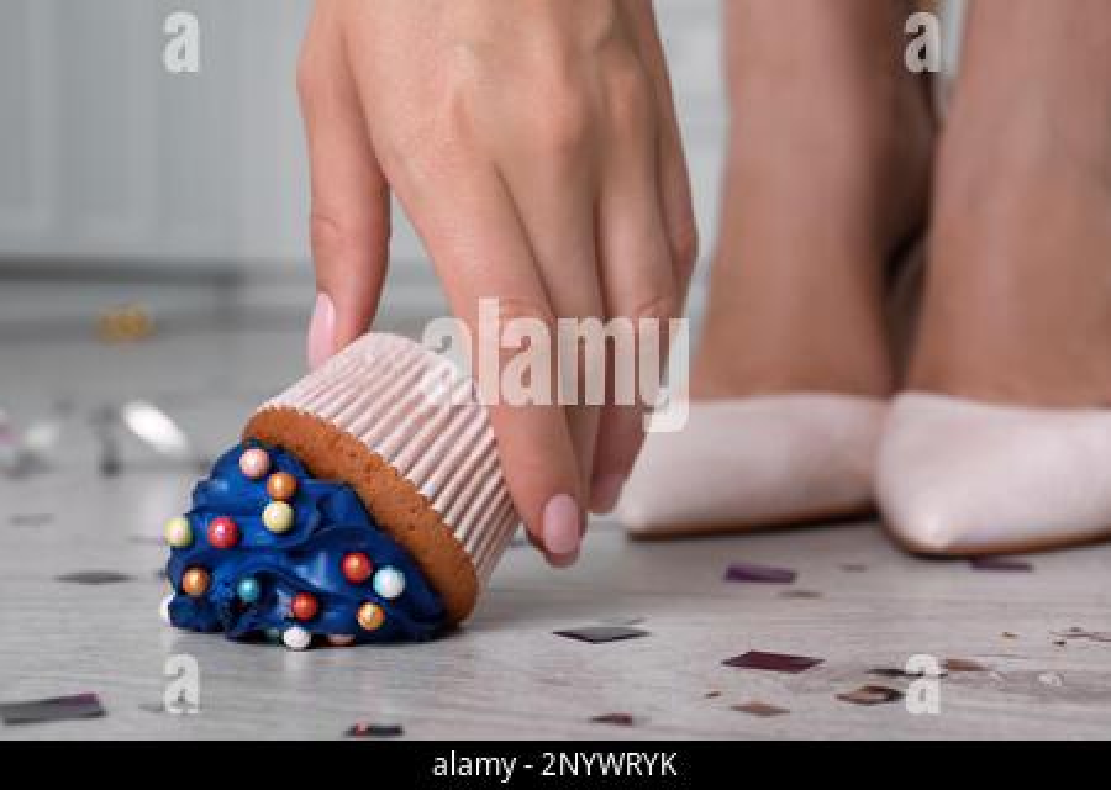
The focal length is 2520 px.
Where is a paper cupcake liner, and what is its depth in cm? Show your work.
Location: (408, 445)
Edge pixels: (322, 366), (504, 546)
Apparent size = sqrt((504 - 322)^2 + (546 - 366)^2) = 256 px
Real size ≈ 5.7 cm
Depth = focal length * real size / apparent size = 2520 * 5.7 / 256 = 56.1 cm
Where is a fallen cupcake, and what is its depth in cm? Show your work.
Location: (346, 509)
Edge pixels: (171, 623), (485, 418)
Apparent size = sqrt((485 - 171)^2 + (623 - 418)^2) = 375 px
Real size ≈ 8.2 cm
Depth = focal length * real size / apparent size = 2520 * 8.2 / 375 = 55.1 cm
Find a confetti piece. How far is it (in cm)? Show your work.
Location: (603, 633)
Edge pixels: (554, 633), (648, 633)
Apparent size = 648 - 554 = 94 px
Real size ≈ 2.1 cm
Depth = focal length * real size / apparent size = 2520 * 2.1 / 94 = 56.3 cm
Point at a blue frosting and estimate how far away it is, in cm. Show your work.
Location: (292, 561)
Edge pixels: (193, 534), (443, 606)
Apparent size = sqrt((443 - 193)^2 + (606 - 534)^2) = 260 px
Real size ≈ 5.7 cm
Depth = focal length * real size / apparent size = 2520 * 5.7 / 260 = 55.2 cm
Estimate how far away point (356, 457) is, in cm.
55.1
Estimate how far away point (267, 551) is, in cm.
55.0
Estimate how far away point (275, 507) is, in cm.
54.2
